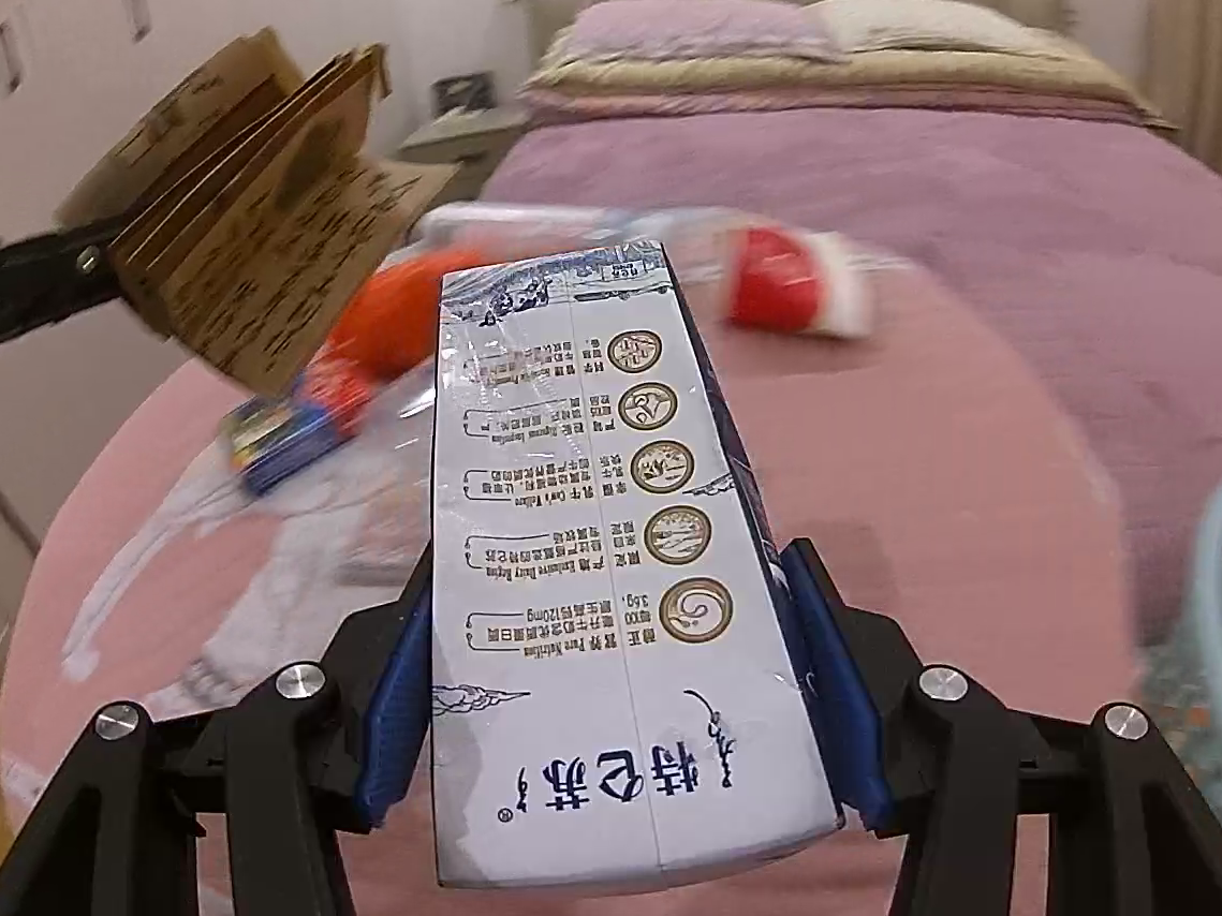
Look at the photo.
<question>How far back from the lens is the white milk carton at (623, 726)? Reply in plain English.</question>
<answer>The range from the camera to the white milk carton at (623, 726) is 81 mm.</answer>
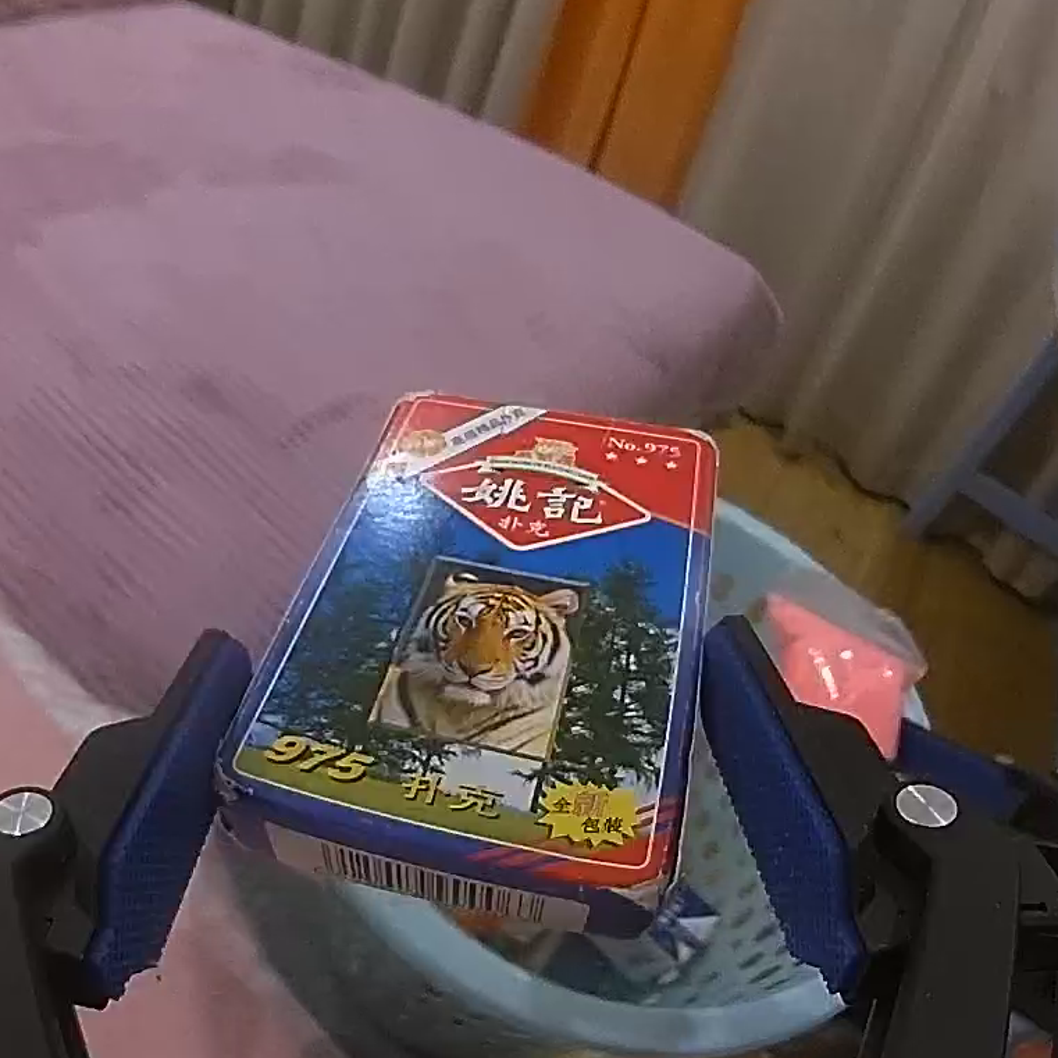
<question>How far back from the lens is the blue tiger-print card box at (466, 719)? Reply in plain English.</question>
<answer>The range from the camera to the blue tiger-print card box at (466, 719) is 105 mm.</answer>
